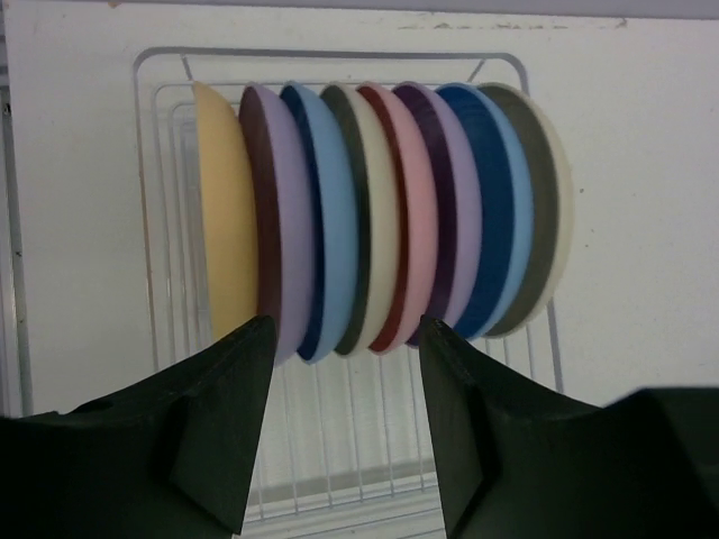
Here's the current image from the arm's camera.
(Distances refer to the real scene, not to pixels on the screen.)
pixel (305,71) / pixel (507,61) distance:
8.9 in.
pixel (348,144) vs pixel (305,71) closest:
Pixel (348,144).
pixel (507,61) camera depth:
19.1 in.
